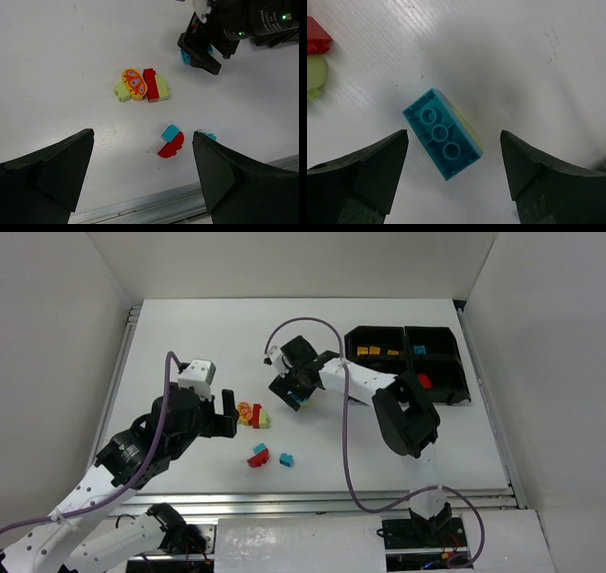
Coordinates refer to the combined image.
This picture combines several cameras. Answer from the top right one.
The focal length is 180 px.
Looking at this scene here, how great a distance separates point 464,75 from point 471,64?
0.010 metres

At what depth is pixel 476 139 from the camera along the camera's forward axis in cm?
18.1

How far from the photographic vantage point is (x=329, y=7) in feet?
0.425

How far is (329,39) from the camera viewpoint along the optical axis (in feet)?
0.434

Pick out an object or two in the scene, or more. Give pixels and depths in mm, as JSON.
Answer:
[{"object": "white table", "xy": [518, 56], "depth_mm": 157}, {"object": "teal blue rectangular plastic brick", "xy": [442, 133], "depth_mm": 141}]

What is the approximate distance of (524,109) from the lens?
17.6 centimetres

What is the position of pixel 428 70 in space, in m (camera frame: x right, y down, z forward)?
(-0.027, -0.033, 0.153)

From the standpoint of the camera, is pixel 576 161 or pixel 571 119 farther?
pixel 576 161

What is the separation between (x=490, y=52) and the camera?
15.3 centimetres

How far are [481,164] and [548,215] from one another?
0.124 metres

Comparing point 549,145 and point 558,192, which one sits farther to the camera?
point 549,145

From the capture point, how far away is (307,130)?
0.522ft

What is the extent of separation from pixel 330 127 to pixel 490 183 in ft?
0.552

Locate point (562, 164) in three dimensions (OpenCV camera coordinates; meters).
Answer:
(0.045, 0.024, 0.080)

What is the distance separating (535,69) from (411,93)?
11.1cm

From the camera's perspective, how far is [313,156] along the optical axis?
168 mm

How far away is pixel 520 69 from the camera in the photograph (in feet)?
0.530

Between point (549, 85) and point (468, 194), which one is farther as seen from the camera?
point (468, 194)
